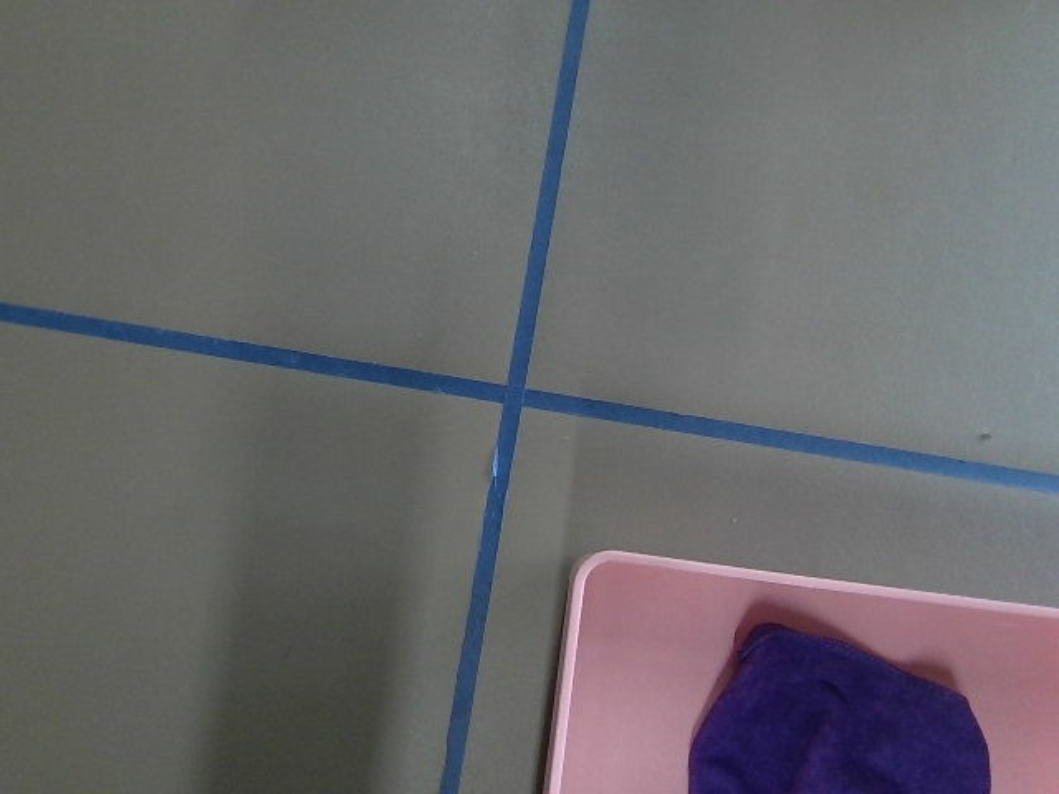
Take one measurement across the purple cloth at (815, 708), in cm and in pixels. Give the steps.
Real span ~ 13.1 cm
Edges: (712, 708), (970, 708)
Span in pixels = 970 - 712 = 258 px
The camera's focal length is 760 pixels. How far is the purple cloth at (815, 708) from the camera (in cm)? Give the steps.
Depth = focal length * real span / span in pixels = 760 * 13.1 / 258 = 38.6 cm
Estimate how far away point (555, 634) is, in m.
0.398
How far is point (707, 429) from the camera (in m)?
0.414
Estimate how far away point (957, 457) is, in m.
0.420
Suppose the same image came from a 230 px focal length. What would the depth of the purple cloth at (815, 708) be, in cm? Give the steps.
Depth = focal length * real span / span in pixels = 230 * 13.1 / 258 = 11.7 cm
